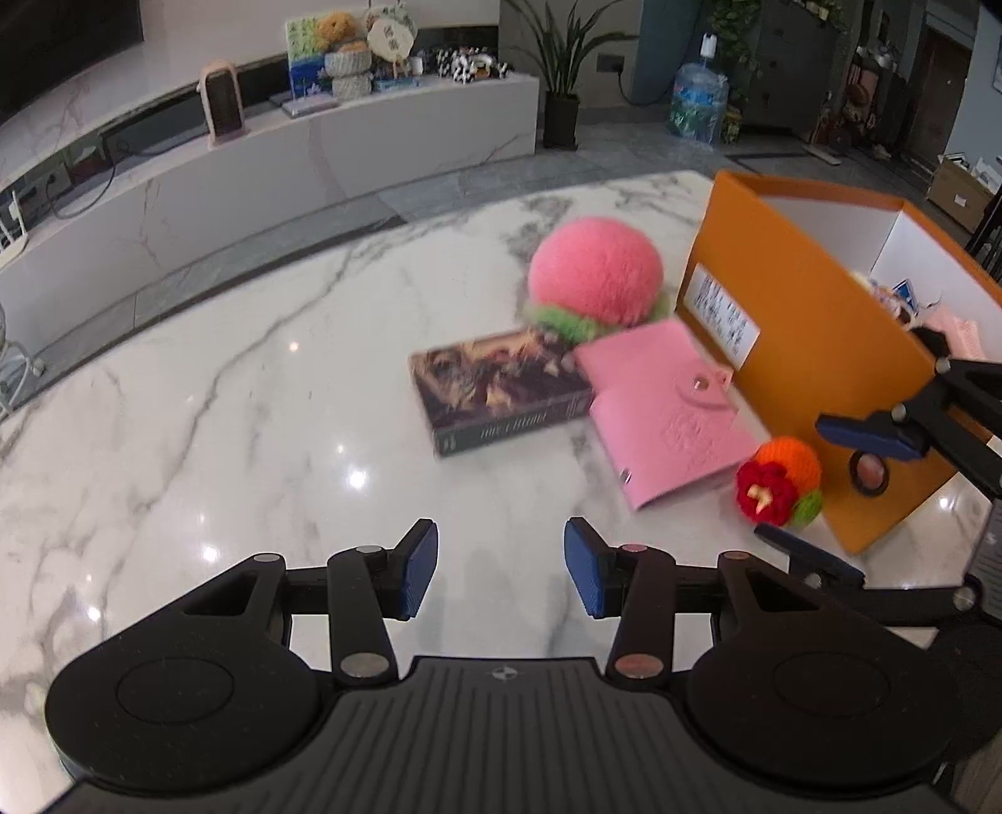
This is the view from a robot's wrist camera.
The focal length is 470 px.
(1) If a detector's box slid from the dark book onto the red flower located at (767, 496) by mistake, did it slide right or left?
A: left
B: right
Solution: B
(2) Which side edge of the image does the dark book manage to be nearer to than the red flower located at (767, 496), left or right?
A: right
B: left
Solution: B
